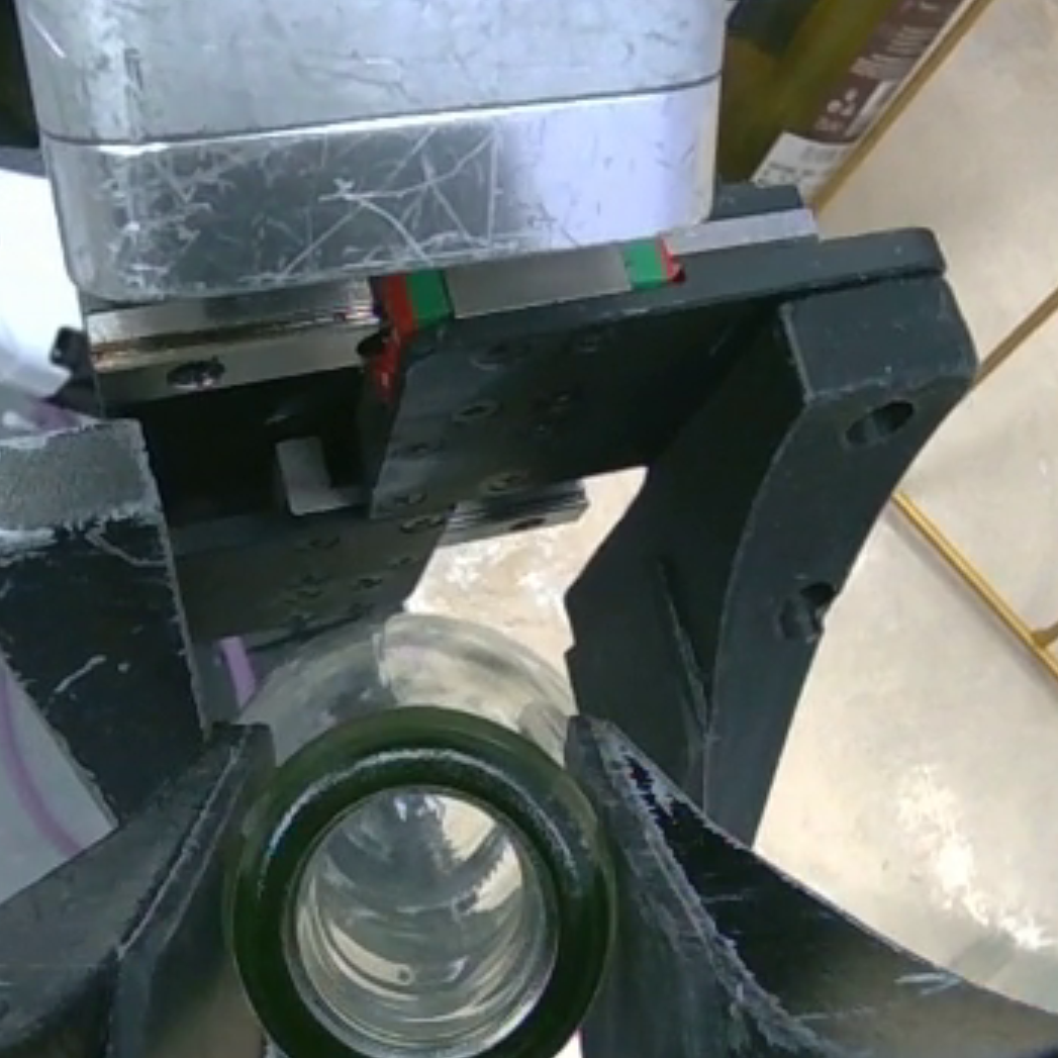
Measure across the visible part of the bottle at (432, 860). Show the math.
True size ≈ 3.2 cm
Opposite edges: (231, 860), (604, 860)
Size in the image = 604 − 231 = 373 px
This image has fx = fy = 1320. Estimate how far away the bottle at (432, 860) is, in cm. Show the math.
Distance = focal length × true size / size in the image = 1320 × 3.2 / 373 = 11.3 cm
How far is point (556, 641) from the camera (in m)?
0.525
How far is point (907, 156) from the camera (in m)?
0.530
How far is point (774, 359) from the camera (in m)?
0.143
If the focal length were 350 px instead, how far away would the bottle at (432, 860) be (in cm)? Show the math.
Distance = focal length × true size / size in the image = 350 × 3.2 / 373 = 3.0 cm
